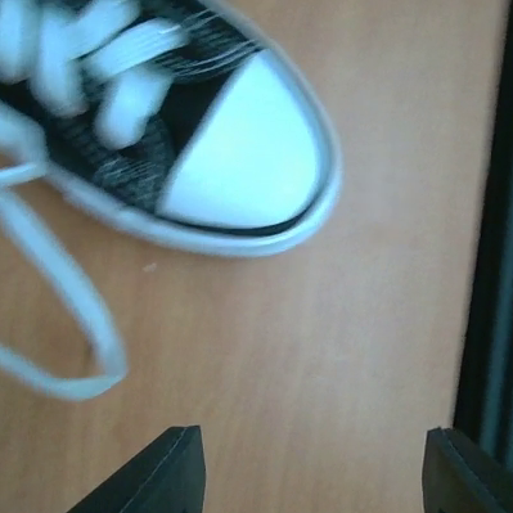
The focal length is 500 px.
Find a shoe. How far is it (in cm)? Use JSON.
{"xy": [126, 88], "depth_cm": 15.2}
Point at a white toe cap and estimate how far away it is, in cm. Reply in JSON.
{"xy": [248, 171], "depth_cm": 17.3}
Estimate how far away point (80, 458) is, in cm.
19.3
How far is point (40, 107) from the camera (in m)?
0.154
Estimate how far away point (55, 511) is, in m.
0.190
